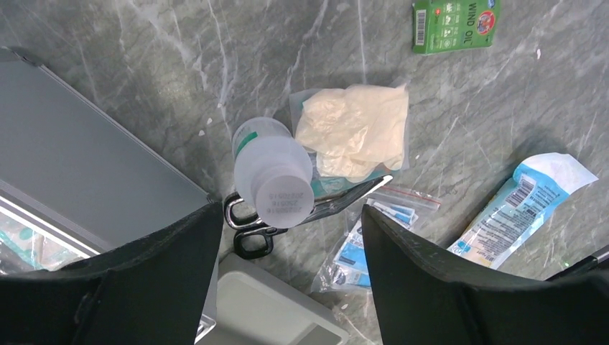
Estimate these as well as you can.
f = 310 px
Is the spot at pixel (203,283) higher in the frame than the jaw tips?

no

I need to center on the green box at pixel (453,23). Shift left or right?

right

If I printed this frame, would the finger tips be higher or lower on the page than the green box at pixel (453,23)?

lower

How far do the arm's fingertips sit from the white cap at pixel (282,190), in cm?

1.2 cm

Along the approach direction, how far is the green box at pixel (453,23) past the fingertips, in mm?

134 mm

